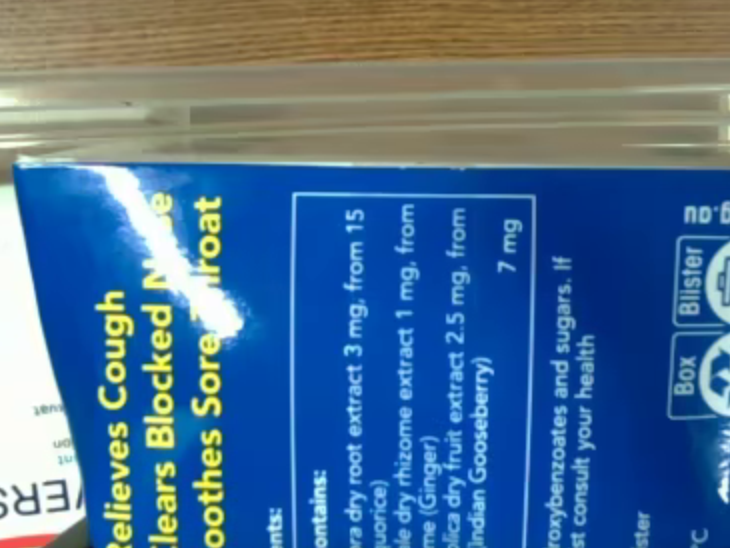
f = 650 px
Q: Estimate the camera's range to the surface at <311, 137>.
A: About 7.6 inches.
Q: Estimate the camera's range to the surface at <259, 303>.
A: About 2.6 inches.
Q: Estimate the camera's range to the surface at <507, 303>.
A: About 2.5 inches.
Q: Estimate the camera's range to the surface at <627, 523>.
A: About 2.6 inches.
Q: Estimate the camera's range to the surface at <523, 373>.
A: About 2.6 inches.
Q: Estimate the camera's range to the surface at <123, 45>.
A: About 7.5 inches.
